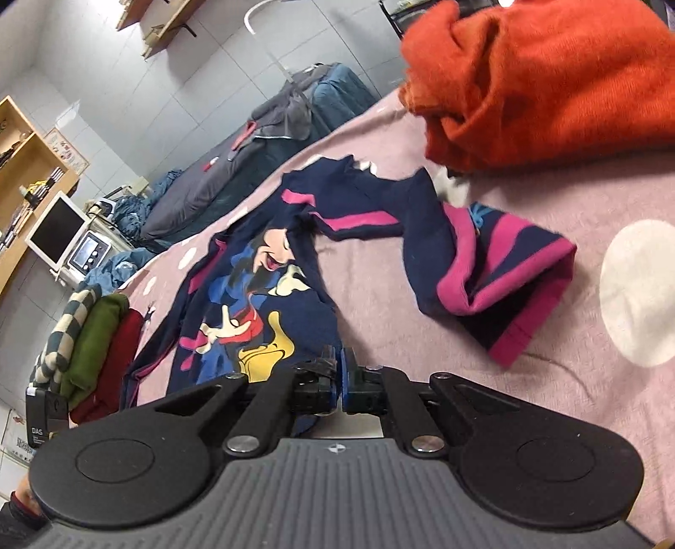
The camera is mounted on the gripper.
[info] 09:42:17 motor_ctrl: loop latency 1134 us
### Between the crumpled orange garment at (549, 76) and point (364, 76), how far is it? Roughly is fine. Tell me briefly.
The distance is about 1471 mm.

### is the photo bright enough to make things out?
yes, it's well lit and the main things are easy to make out.

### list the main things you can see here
gripper, dark cartoon top, striped cloth, orange fabric, rolled cloths, screens, shelves, pink spotted cover

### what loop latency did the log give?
1134 us

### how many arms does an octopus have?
eight

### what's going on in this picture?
a black gripper is over a pink spotted cover with a navy cartoon top, a striped piece of clothing and a heap of orange fabric on it, in a tiled room.

